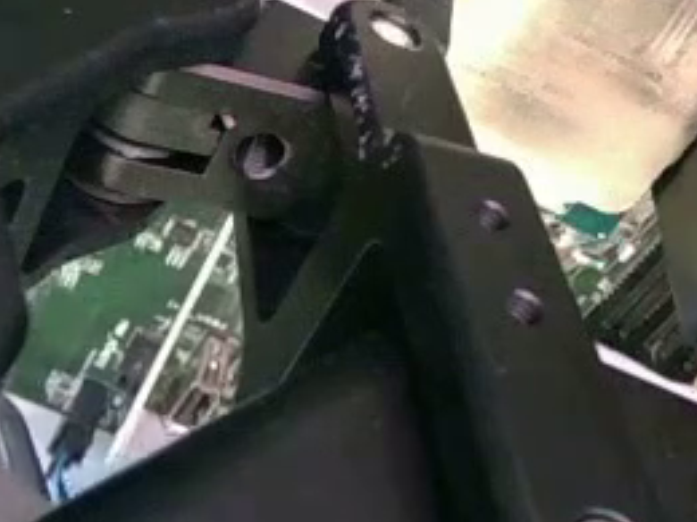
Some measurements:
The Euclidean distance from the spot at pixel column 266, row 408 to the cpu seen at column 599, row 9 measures 8.1 centimeters.
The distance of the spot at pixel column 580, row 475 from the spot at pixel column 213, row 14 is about 5.7 centimeters.
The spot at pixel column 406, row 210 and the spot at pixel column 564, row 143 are 6.7 centimeters apart.
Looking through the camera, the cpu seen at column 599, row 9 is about 13.2 centimeters away.
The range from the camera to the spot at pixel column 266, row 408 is 7.5 centimeters.
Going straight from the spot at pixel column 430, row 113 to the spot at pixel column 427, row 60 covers 1.1 centimeters.
